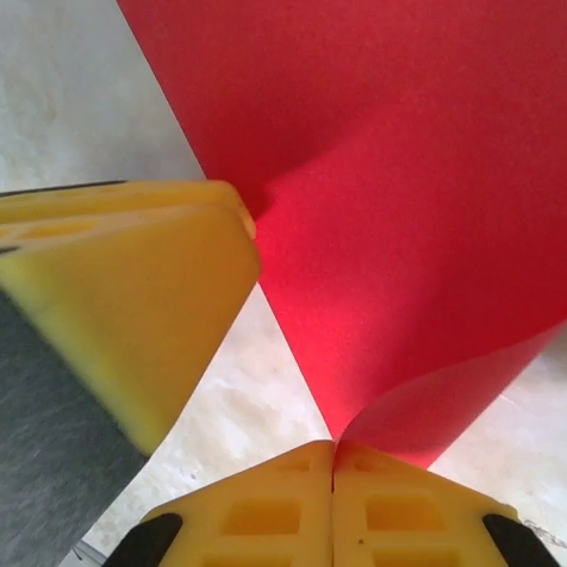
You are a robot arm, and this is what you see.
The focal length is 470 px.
Prompt: Please give the three-axis offset from the jaws to the red paper near (431, 153).
Response: 1.8 cm right, 5.7 cm up and 2.1 cm forward

